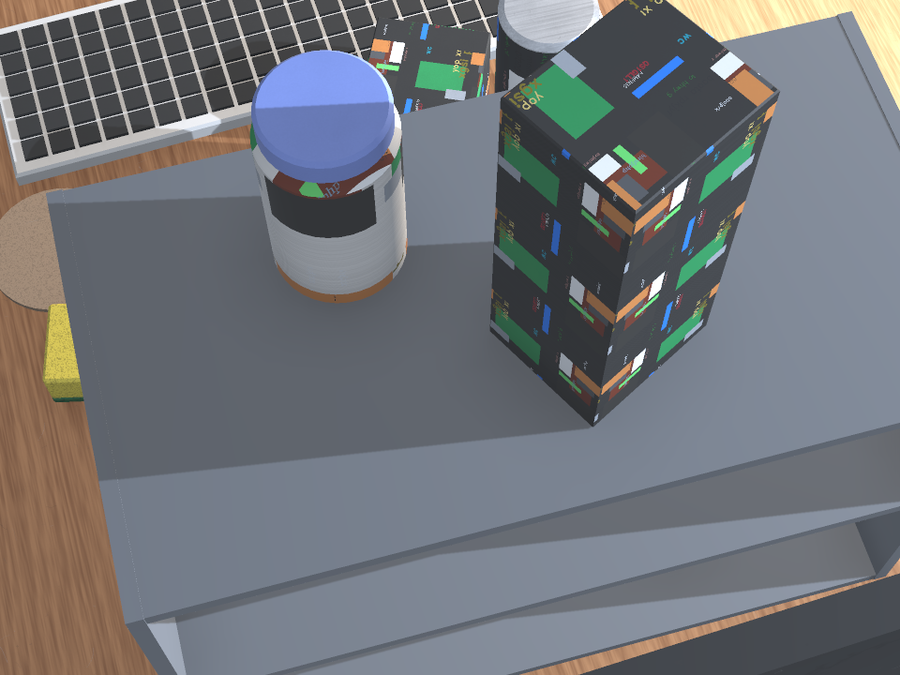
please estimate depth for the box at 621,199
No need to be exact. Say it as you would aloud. twenty-two inches
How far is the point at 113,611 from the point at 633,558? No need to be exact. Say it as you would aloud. thirteen inches
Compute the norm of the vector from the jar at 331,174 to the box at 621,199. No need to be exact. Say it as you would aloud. six inches
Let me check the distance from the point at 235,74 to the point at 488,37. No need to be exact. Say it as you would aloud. ten inches
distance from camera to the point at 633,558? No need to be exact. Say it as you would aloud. thirty-three inches
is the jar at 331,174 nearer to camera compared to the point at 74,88 yes
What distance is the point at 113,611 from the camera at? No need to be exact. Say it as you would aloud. thirty-eight inches
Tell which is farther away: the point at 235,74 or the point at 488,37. the point at 235,74
